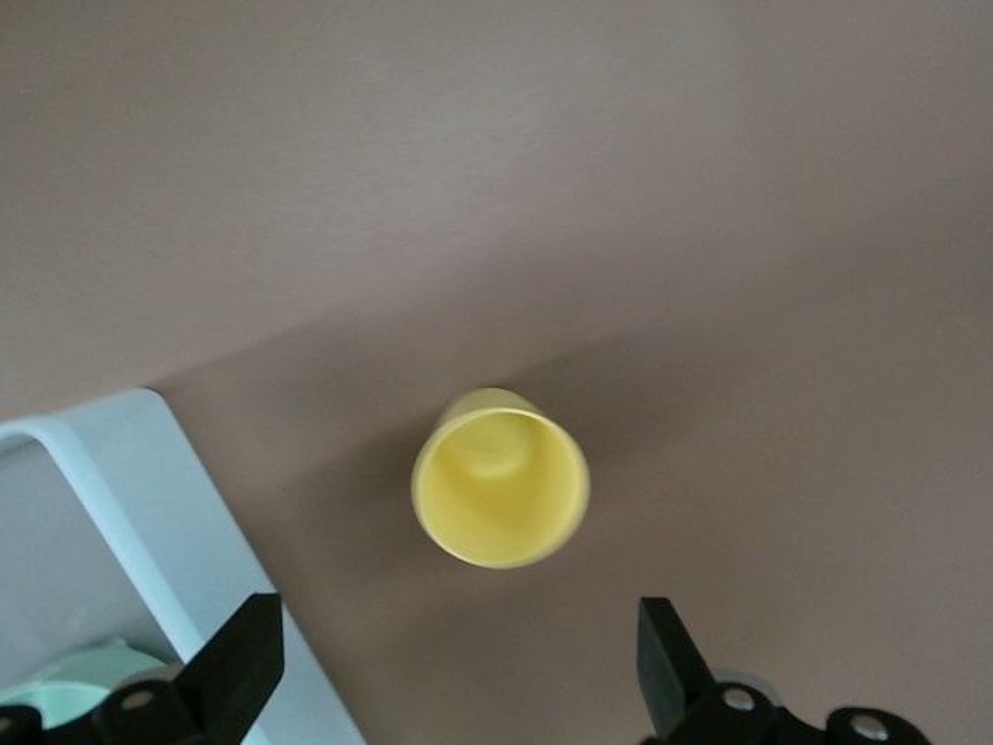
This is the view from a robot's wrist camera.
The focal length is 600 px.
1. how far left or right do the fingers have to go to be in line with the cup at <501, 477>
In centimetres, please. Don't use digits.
one centimetre to the right
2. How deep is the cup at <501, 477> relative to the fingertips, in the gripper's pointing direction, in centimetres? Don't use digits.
eighteen centimetres
